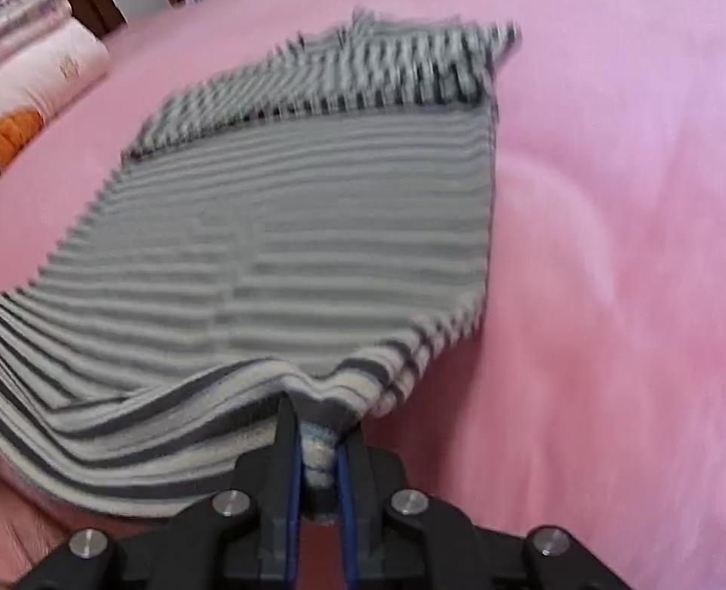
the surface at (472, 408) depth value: 20 centimetres
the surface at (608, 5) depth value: 42 centimetres
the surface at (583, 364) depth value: 20 centimetres
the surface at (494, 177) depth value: 29 centimetres
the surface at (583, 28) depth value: 39 centimetres
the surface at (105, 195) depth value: 46 centimetres
